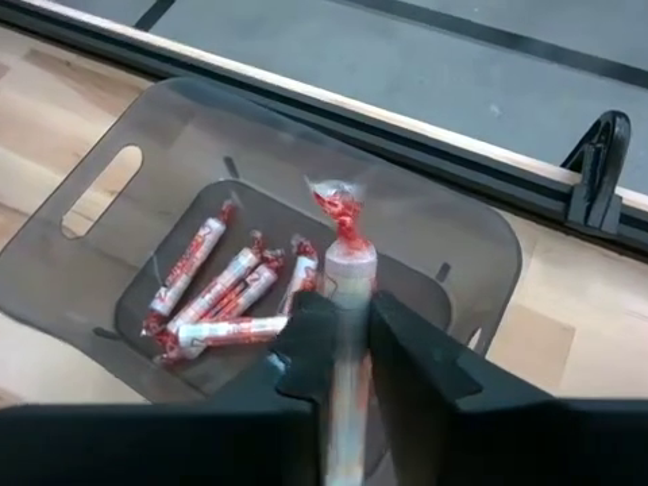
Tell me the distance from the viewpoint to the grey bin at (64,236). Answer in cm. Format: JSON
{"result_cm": 28.5}
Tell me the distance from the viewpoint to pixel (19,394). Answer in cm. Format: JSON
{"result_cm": 24.6}
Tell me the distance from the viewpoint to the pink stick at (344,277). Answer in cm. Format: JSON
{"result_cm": 10.5}
